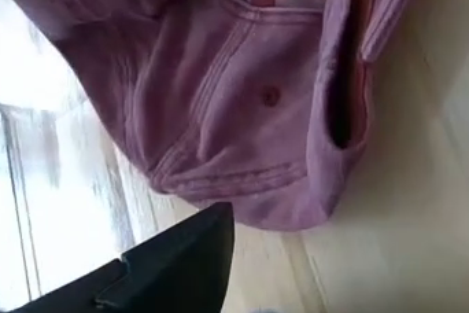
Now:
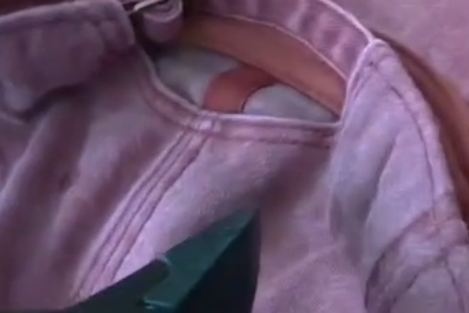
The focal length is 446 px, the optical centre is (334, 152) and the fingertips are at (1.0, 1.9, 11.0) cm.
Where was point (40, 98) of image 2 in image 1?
[160, 7]
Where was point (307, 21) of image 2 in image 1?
out of view
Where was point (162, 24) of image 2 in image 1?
out of view
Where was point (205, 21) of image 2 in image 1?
out of view
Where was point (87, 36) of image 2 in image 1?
out of view
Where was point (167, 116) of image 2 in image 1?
[231, 11]
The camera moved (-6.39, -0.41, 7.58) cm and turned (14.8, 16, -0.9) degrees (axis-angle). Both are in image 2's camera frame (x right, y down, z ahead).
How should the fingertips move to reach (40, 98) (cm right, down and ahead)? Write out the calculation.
Match in image 1: (160, 7)
Lens distortion: small
With the camera's turn undone = (160, 7) rotated by (-14.8, -16, 0.9) degrees = (11, 110)
Disparity in x = 11 - 40 = -29 px
Pixels from centre = 11 - 334 = -323 px
Depth = (focal length * move right - pixels from centre * move ahead) / disparity = (446 * (-6.39) - (-323) * 7.58) / (-29) = (-2849.94 - (-2448.34)) / (-29) = -401.6 / (-29) = 13.8 cm
Right of the camera = (x - centre x) * depth / focal length = (40 - 334) * 13.8 / 446 = -9.1 cm
Down from the camera = (y - centre y) * depth / focal length = (98 - 152) * 13.8 / 446 = -1.7 cm
Offset = (right, down, depth) - fingertips = (-9.1, -1.7, 13.8) - (1.0, 1.9, 11.0) = (-10.1, -3.6, 2.8) cm
Between the fingers? no
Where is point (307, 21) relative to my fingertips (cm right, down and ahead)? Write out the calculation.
Match in image 1: out of view, so can't triangulate
Depth by eye ≈ 14.4 cm
Right of the camera = (x - centre x) * depth / focal length = (307 - 334) * 14.4 / 446 = -0.9 cm
Down from the camera = (y - centre y) * depth / focal length = (21 - 152) * 14.4 / 446 = -4.2 cm
Offset = (right, down, depth) - fingertips = (-0.9, -4.2, 14.4) - (1.0, 1.9, 11.0) = (-1.9, -6.1, 3.4) cm
Between the fingers? no
